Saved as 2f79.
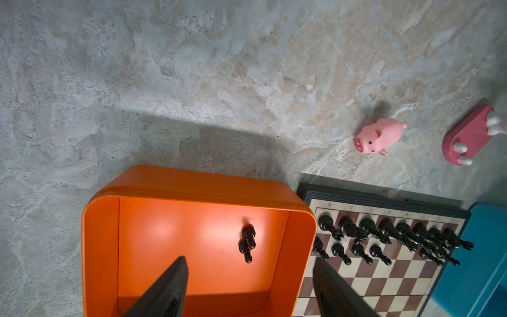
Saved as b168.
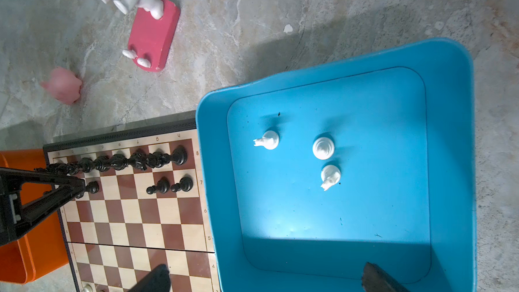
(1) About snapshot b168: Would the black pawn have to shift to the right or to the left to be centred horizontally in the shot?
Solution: right
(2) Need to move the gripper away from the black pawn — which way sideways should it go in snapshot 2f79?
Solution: left
